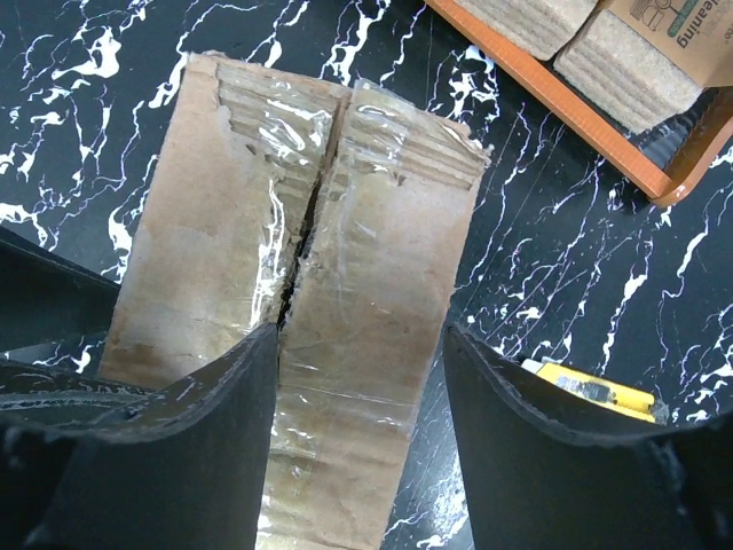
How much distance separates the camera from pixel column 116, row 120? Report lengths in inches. About 13.7 in
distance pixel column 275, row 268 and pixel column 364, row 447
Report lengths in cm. About 6.7 cm
